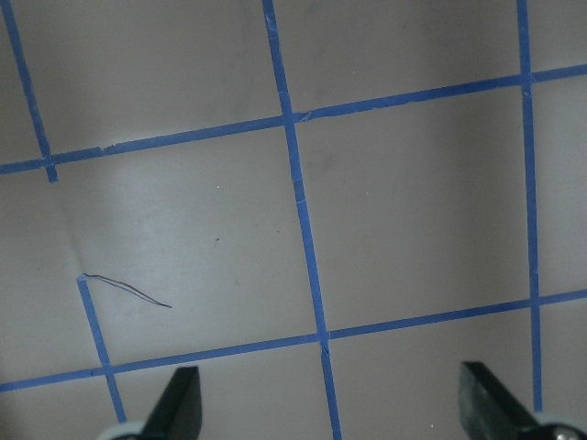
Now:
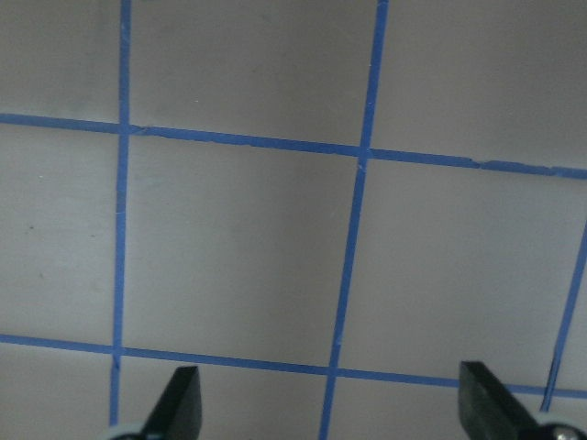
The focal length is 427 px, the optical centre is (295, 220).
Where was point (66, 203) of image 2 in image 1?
[247, 206]
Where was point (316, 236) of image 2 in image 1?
[495, 173]
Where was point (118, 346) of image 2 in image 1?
[323, 331]
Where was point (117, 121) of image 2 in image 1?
[280, 113]
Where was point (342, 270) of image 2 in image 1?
[526, 200]
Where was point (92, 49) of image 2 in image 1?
[243, 49]
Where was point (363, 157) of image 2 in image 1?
[526, 83]
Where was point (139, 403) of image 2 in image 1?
[353, 383]
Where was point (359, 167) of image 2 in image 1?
[524, 94]
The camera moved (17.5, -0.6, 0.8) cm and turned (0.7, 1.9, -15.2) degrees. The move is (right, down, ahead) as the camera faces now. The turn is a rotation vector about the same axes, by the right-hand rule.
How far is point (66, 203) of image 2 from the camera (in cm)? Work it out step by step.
Same point in image 1: (247, 206)
Lens distortion: small
Corrected for the turn = (247, 206) rotated by (-0.7, -1.9, 15.2) degrees = (237, 197)
Disparity in x = 237 - 66 = 171 px
Pixels from centre = 237 - 295 = -58 px
Depth = (focal length * move right - pixels from centre * move ahead) / disparity = (427 * 17.5 - (-58) * 0.8) / 171 = (7472.5 - (-46.4)) / 171 = 7518.9 / 171 = 44.0 cm
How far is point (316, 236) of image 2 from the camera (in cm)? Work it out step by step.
Same point in image 1: (495, 173)
Lens distortion: small
Corrected for the turn = (495, 173) rotated by (-0.7, -1.9, 15.2) degrees = (483, 230)
Disparity in x = 483 - 316 = 167 px
Pixels from centre = 483 - 295 = 188 px
Depth = (focal length * move right - pixels from centre * move ahead) / disparity = (427 * 17.5 - 188 * 0.8) / 167 = (7472.5 - 150.4) / 167 = 7322.1 / 167 = 43.8 cm
